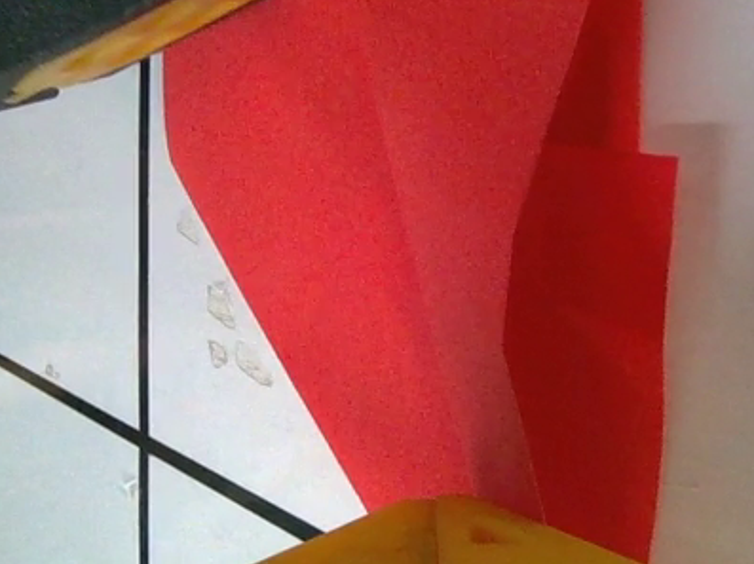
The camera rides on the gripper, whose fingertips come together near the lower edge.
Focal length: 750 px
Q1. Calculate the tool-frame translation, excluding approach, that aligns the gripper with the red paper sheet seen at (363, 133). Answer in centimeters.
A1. 1.1 centimeters left, 3.9 centimeters up

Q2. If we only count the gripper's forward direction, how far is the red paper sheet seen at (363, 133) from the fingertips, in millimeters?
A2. Approx. 43 millimeters

